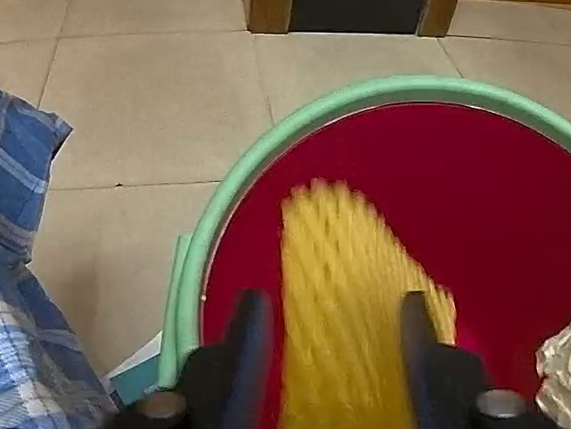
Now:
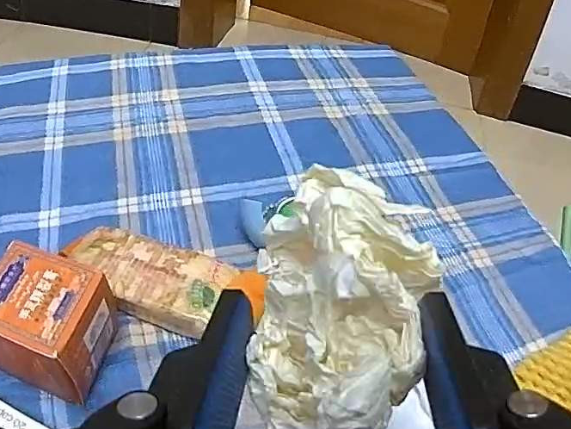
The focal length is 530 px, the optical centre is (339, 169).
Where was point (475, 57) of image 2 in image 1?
out of view
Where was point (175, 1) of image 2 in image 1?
out of view
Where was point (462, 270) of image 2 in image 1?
out of view
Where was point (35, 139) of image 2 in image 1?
out of view
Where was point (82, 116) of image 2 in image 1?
out of view
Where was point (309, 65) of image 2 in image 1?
out of view
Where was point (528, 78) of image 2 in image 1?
out of view
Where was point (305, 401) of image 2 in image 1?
out of view
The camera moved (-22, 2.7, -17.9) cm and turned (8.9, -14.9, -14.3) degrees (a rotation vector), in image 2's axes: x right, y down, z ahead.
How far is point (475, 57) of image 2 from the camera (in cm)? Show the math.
In image 1: out of view, so can't triangulate
Depth by eye ≈ 160.9 cm
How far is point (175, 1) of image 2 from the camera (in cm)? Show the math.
In image 1: out of view, so can't triangulate
Depth by eye ≈ 141.4 cm
